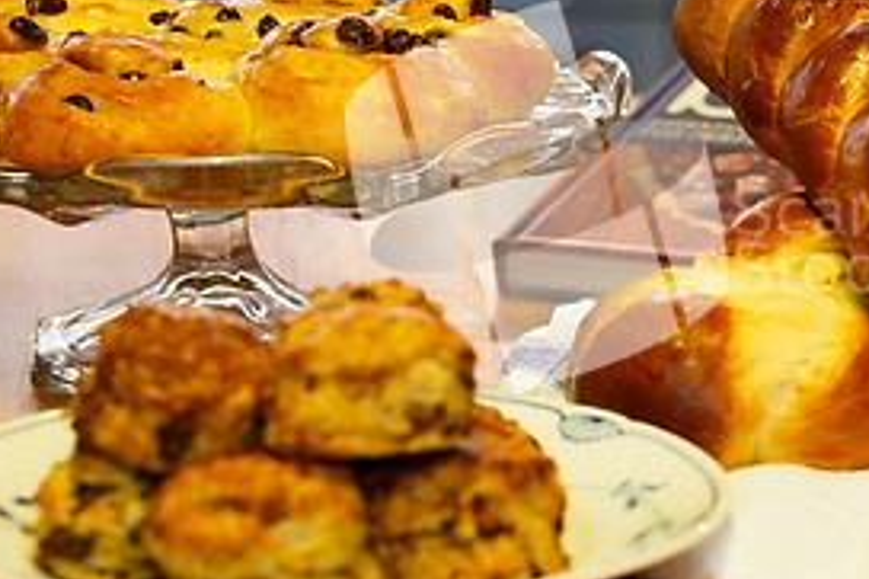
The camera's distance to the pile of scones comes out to 818 mm.
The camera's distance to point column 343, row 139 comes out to 1061 mm.
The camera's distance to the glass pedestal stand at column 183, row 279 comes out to 1159 mm.
